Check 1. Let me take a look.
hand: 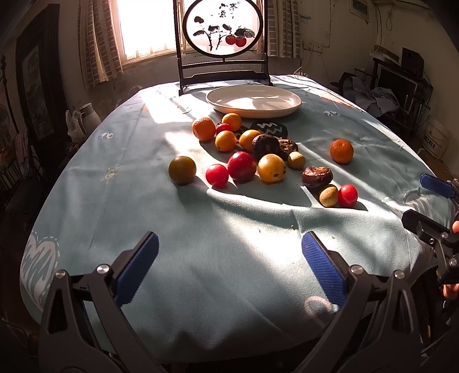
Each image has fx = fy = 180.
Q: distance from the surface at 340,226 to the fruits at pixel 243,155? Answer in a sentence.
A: The surface at 340,226 and the fruits at pixel 243,155 sit about 15 cm from each other.
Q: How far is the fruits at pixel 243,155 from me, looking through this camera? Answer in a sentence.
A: In this image, the depth of the fruits at pixel 243,155 is roughly 23 cm.
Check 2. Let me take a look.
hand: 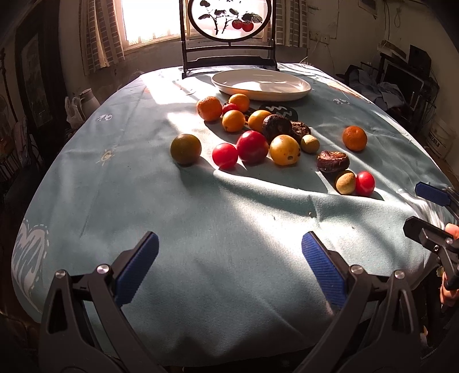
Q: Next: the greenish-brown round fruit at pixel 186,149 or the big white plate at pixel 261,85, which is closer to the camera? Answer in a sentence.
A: Comparing the greenish-brown round fruit at pixel 186,149 with the big white plate at pixel 261,85, the nearer to the camera is the greenish-brown round fruit.
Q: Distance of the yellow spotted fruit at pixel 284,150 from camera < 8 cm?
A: no
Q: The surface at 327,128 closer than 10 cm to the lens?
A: no
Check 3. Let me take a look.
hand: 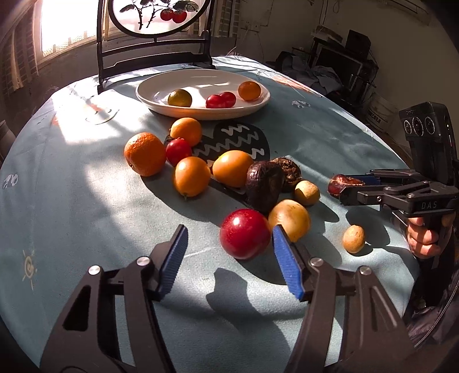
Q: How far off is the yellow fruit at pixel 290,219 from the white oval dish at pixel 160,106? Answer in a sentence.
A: The distance of the white oval dish at pixel 160,106 from the yellow fruit at pixel 290,219 is about 21 cm.
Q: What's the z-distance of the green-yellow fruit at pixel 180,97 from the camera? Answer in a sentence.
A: Seen from the camera, the green-yellow fruit at pixel 180,97 lies at a depth of 23 cm.
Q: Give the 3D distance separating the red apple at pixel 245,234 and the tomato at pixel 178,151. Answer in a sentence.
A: The actual distance between the red apple at pixel 245,234 and the tomato at pixel 178,151 is close to 12 cm.
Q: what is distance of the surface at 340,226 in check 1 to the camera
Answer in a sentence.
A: The surface at 340,226 in check 1 is at a depth of 17 cm.
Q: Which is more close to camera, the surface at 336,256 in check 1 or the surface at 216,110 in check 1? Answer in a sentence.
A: Out of the surface at 336,256 in check 1 and the surface at 216,110 in check 1, closest to the camera is the surface at 336,256 in check 1.
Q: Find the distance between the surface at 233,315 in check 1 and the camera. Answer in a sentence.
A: The range from the camera to the surface at 233,315 in check 1 is 11 cm.
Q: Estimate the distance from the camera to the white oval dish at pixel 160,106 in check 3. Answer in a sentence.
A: The camera is separated from the white oval dish at pixel 160,106 in check 3 by 22 cm.
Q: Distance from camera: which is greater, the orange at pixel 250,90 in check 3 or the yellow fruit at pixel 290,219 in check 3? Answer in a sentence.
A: In terms of distance to the camera, between the orange at pixel 250,90 in check 3 and the yellow fruit at pixel 290,219 in check 3 the larger belongs to the orange.
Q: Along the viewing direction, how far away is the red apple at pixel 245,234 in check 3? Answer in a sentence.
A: The red apple at pixel 245,234 in check 3 has a depth from the camera of 12 cm.
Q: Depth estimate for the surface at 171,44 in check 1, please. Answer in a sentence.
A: Relative to the camera, the surface at 171,44 in check 1 sits at a depth of 91 cm.
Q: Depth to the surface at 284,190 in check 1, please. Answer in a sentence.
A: The range from the camera to the surface at 284,190 in check 1 is 23 cm.
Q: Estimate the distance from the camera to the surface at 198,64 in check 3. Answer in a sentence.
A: The scene depth at the surface at 198,64 in check 3 is 53 cm.
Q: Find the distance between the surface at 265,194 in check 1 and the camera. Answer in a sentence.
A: The surface at 265,194 in check 1 has a depth from the camera of 22 cm.
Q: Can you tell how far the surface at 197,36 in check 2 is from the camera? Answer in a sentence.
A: The picture puts the surface at 197,36 in check 2 at a depth of 90 cm.
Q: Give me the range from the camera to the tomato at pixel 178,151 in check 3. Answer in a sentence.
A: The tomato at pixel 178,151 in check 3 sits 18 cm from the camera.
